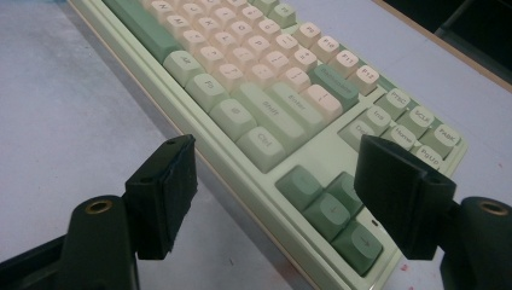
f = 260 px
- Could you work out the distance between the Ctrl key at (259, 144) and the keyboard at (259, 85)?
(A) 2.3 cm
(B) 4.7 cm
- B
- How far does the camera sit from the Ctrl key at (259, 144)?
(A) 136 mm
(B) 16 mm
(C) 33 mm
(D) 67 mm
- A
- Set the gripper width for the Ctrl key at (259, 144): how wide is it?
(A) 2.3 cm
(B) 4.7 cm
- A
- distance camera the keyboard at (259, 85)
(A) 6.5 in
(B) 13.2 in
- A
